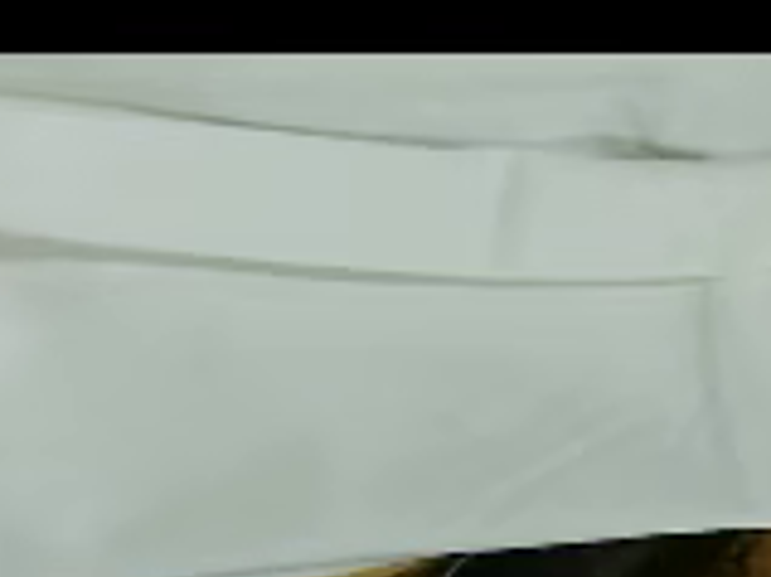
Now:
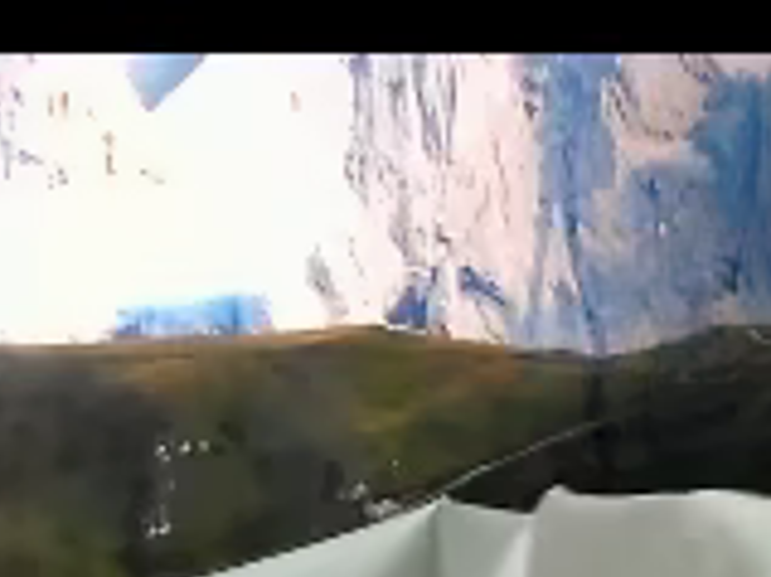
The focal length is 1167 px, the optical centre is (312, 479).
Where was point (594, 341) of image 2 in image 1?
out of view
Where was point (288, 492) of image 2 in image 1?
out of view
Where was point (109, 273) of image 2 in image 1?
out of view
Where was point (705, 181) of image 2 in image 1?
out of view
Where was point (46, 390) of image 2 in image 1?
out of view
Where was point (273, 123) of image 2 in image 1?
out of view
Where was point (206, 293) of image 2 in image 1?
out of view
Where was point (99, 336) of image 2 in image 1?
out of view
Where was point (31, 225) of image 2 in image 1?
out of view
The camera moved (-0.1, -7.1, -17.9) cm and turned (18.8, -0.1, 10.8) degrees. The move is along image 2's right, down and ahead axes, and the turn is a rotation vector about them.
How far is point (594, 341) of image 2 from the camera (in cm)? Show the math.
Same point in image 1: out of view, so can't triangulate
Depth: about 57.8 cm
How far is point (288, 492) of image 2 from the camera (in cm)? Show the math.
Same point in image 1: out of view, so can't triangulate
Depth: about 49.3 cm
